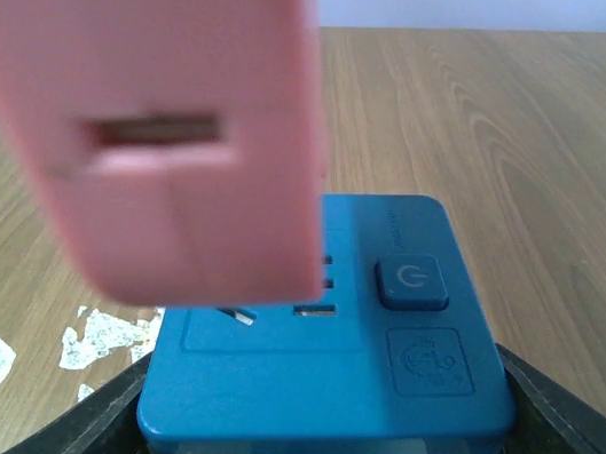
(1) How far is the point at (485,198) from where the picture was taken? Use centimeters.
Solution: 26.0 centimeters
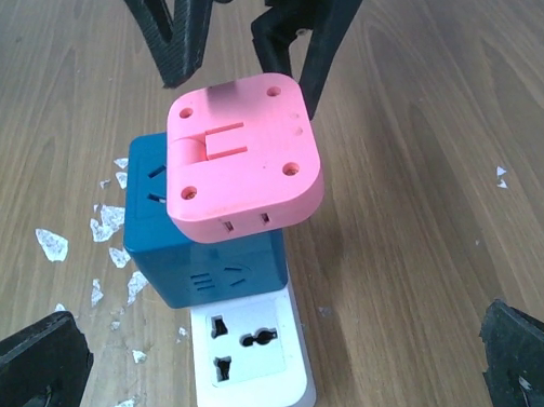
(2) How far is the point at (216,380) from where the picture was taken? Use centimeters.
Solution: 18.7 centimeters
